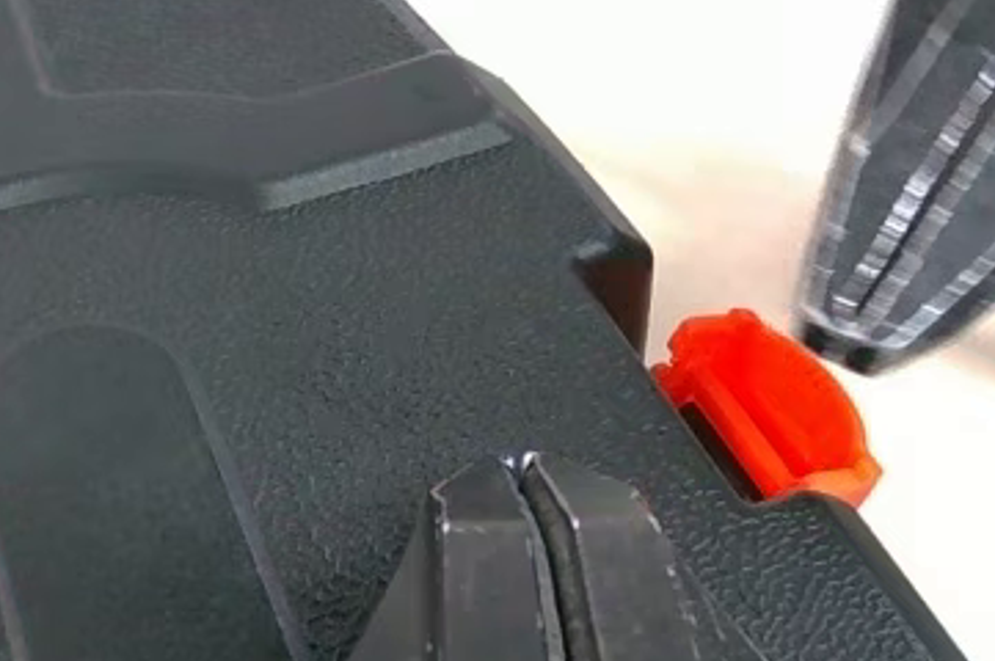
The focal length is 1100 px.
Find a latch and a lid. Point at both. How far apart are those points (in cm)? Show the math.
Latch: pixel (773, 411), depth ≈ 12.2 cm
Lid: pixel (103, 464), depth ≈ 10.7 cm
Gap in the image plane ≈ 7.0 cm
Depth gap = 12.2 - 10.7 = 1.5 cm
Total distance = √(gap in the image plane² + depth gap²) = √(7.0² + 1.5²) = 7.2 cm
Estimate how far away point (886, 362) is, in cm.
11.2
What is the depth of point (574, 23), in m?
0.254
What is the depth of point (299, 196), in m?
0.129
